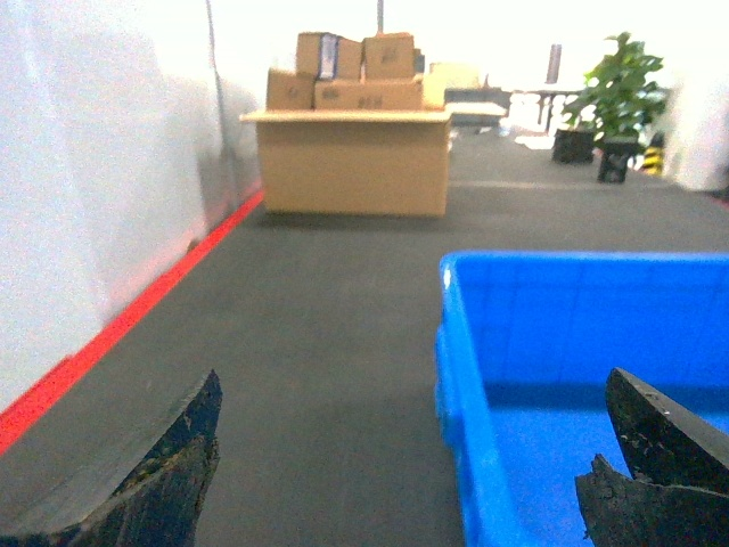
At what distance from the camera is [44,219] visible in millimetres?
589

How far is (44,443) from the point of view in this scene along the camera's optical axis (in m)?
0.480

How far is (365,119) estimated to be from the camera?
3.117 ft

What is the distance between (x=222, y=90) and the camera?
3.677ft

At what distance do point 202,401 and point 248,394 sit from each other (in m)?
0.480

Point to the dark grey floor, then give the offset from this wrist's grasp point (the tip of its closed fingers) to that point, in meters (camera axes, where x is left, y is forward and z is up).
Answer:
(306, 342), offset (0.104, 0.548, -0.058)

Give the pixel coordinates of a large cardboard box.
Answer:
[353, 160]

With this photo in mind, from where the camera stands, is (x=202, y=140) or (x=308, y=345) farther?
(x=202, y=140)

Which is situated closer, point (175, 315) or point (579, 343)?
point (579, 343)

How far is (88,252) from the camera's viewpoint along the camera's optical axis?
67.1 centimetres

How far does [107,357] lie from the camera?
0.619 m

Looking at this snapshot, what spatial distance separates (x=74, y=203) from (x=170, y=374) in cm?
28.3

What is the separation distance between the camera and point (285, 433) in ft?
1.592

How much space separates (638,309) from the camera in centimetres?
47.9

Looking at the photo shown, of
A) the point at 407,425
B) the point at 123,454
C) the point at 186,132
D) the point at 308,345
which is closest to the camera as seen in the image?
the point at 123,454

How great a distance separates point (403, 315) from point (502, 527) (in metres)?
0.511

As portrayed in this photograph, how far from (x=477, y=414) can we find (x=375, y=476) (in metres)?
0.202

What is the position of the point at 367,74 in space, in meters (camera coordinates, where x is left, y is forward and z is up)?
(0.017, 1.067, 0.487)

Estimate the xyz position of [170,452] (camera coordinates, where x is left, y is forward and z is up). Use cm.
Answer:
(3.6, 8.1, -3.0)
